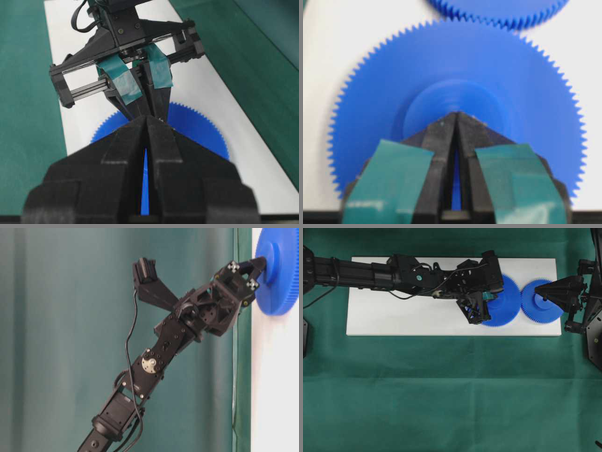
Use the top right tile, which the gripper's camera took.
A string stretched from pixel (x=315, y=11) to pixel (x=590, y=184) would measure 13.9 cm.
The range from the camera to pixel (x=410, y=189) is 6.9 cm.
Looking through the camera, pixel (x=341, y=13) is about 13.0 cm away.
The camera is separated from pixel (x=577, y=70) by 13.0 cm.
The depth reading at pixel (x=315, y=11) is 13.0 cm.
